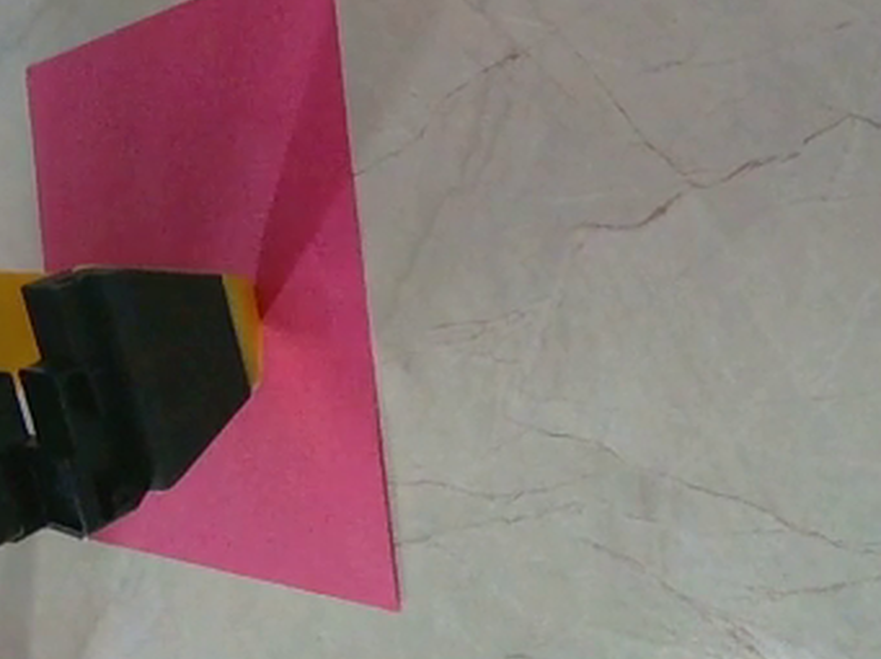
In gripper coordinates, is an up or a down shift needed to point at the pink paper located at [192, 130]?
down

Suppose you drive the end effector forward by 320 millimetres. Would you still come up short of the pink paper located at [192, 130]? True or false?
false

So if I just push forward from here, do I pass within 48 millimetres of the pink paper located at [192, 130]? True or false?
false

